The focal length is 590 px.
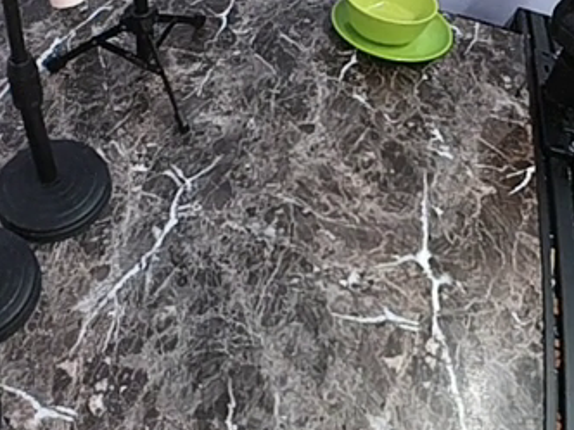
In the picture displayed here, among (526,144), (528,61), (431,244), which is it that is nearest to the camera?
(431,244)

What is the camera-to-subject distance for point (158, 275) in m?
0.468

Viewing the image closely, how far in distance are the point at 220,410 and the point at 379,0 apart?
0.519 m

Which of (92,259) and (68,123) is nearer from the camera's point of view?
(92,259)

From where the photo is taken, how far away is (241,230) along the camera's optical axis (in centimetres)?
50.1

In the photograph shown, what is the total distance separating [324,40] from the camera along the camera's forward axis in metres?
0.681

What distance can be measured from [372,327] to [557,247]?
0.674 ft

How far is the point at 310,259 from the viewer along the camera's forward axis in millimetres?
490

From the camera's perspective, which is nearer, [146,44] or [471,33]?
[146,44]

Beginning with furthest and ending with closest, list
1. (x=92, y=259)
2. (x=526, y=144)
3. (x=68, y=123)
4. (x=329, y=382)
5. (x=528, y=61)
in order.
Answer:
(x=528, y=61), (x=526, y=144), (x=68, y=123), (x=92, y=259), (x=329, y=382)

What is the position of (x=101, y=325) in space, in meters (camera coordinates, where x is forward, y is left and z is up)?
(0.435, 0.143, -0.084)

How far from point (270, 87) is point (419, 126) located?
0.162 metres

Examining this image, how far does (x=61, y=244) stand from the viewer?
1.562 ft

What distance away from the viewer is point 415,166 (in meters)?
0.567

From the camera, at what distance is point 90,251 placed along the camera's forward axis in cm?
47.5

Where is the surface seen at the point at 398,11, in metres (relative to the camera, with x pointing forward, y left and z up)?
(0.691, -0.133, 0.251)

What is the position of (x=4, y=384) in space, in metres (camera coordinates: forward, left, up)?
(0.396, 0.211, -0.124)

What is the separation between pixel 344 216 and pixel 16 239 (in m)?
0.283

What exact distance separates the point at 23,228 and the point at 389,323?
311 mm

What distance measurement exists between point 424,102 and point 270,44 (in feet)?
0.621

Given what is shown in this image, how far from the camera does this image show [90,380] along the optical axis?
0.407 meters

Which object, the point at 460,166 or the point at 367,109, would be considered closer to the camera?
the point at 460,166

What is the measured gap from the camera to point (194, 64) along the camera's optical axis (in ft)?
2.080
